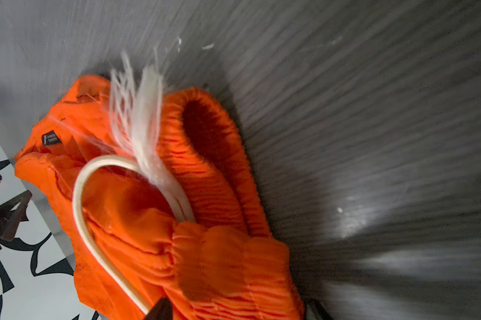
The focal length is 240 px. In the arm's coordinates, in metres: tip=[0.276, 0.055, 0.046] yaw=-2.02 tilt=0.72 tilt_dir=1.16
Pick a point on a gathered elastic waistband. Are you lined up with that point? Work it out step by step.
Gathered elastic waistband: pixel (244, 272)
Going straight down, the gripper lands at: (234, 311)
Offset right in the picture ~ 0.001 m
Offset up in the picture ~ 0.018 m
Picture right, in the arm's axes = (cos(yaw), sin(yaw)) = (cos(-2.02), sin(-2.02)) = (-0.434, -0.901)
Picture up, in the arm's axes = (-sin(yaw), cos(yaw)) = (0.901, -0.434)
Move = offset right * picture right + offset up * picture up = 0.001 * (-0.434, -0.901) + 0.018 * (0.901, -0.434) = (0.016, -0.009) m
Goal = tip + move = (0.276, 0.055) + (0.016, -0.009) = (0.292, 0.046) m
Distance to move = sqrt(0.016**2 + (-0.009)**2) = 0.018 m
Lined up (within 0.02 m)? 0.018 < 0.02, so yes
